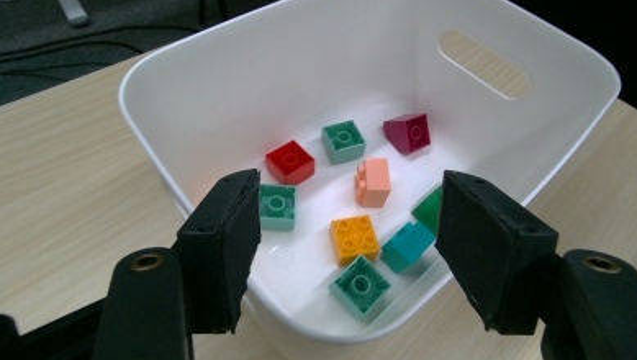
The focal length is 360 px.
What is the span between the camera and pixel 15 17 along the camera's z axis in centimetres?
141.2

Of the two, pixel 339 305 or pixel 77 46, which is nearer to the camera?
pixel 339 305

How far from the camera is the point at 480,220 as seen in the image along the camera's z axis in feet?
0.268

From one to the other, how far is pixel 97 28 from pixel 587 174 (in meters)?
1.684

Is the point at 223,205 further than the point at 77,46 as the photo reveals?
No

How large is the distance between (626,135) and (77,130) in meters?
0.588

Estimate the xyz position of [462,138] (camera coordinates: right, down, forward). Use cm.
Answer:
(13.8, -4.0, 33.9)

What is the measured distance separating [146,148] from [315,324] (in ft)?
0.562

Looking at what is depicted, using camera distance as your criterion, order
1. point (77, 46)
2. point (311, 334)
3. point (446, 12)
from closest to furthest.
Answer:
point (311, 334) < point (446, 12) < point (77, 46)

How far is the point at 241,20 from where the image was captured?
215mm

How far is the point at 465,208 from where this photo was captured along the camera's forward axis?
0.289 ft

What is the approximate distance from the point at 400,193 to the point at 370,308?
11.3 cm

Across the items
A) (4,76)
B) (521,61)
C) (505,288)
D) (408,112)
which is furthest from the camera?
(4,76)

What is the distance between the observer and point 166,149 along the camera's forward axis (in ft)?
0.734

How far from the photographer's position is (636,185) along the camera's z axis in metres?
0.364

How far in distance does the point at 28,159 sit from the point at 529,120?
0.426m

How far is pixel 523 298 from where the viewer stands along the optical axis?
0.073 m

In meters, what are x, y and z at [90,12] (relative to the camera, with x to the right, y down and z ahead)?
(-0.948, -0.699, 1.474)

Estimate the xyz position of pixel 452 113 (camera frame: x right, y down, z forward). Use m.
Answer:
(0.127, -0.063, 0.335)

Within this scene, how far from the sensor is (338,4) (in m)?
0.262

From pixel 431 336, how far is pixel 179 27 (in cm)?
156.8

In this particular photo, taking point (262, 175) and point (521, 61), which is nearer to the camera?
point (521, 61)

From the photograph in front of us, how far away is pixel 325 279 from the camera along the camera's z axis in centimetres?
27.6
